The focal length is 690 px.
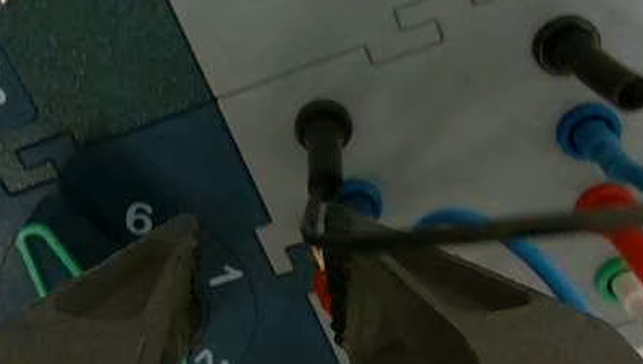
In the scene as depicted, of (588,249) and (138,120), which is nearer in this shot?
(138,120)

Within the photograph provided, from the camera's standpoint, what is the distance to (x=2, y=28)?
0.149 m

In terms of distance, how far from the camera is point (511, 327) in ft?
0.295

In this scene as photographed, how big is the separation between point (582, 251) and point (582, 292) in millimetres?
13

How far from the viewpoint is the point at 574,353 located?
84 mm

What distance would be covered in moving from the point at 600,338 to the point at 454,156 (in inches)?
3.44

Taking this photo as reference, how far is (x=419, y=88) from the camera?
0.162 m

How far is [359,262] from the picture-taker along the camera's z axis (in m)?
0.120

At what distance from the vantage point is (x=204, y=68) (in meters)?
0.157

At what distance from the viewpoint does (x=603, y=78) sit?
0.447ft

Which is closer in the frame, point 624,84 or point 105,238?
point 624,84

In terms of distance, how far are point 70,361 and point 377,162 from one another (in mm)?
107

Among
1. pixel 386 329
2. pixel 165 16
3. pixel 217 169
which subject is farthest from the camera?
pixel 217 169

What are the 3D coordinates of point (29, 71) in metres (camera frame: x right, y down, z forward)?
(-0.070, -0.026, 0.155)

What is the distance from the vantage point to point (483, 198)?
17.7 cm

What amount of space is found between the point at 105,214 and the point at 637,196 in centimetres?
13.1

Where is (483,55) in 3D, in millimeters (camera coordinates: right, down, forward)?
(36, -29, 158)
